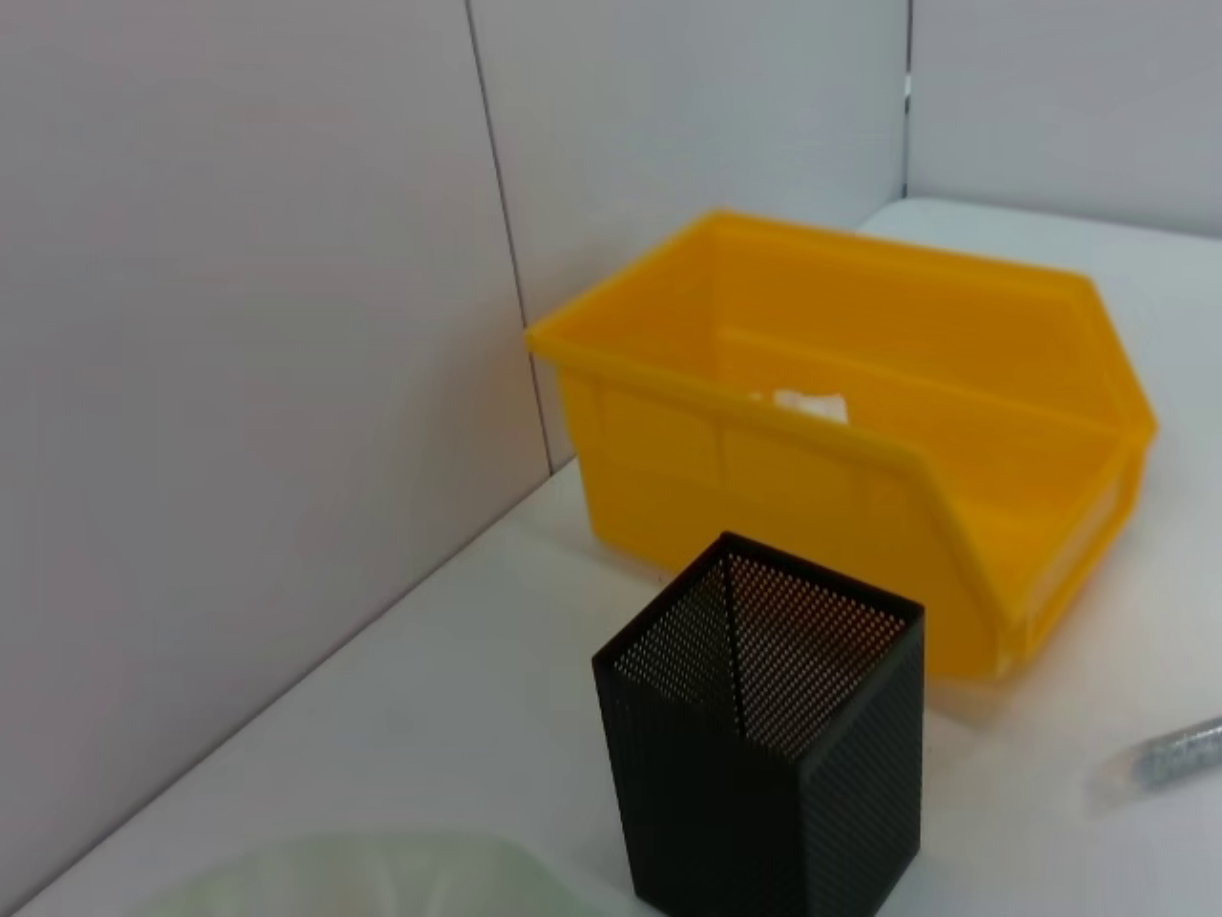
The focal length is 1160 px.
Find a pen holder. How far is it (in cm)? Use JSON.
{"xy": [760, 696], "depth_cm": 40.5}
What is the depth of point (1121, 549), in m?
0.505
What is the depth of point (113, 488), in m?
0.410
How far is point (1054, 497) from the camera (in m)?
0.499
